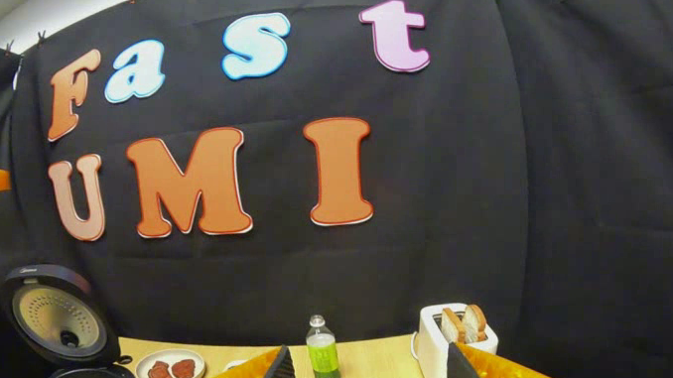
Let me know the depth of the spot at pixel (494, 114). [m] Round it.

Roughly 0.82 m.

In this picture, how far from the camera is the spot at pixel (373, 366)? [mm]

I'd say 644 mm.

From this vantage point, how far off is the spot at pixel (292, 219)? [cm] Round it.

Looks like 82 cm.

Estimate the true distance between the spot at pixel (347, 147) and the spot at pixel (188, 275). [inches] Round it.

Looks like 24 in.

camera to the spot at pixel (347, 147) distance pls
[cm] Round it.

The spot at pixel (347, 147) sits about 81 cm away.

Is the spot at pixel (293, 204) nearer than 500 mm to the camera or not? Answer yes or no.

no

